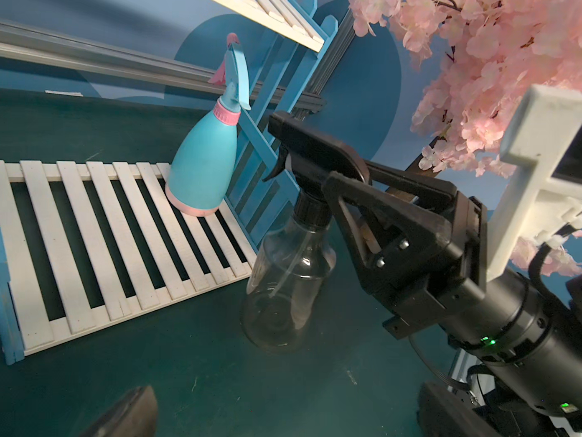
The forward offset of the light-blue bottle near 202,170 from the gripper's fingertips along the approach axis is 28.7 cm.
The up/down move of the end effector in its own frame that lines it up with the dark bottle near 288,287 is 7.2 cm down.
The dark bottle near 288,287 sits 15.9 cm from the gripper's fingertips.
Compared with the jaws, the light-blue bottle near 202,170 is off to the left.
